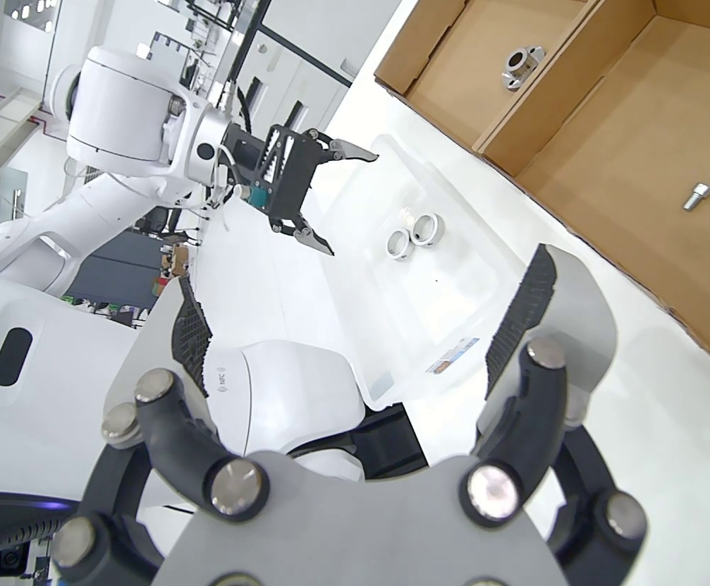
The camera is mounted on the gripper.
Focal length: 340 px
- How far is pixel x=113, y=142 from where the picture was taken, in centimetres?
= 28.0
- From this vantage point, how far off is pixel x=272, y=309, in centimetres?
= 274.6
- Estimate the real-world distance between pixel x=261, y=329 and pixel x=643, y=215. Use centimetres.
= 280.2
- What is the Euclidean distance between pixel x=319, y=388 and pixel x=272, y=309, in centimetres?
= 230.7
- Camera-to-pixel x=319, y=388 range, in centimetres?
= 52.8
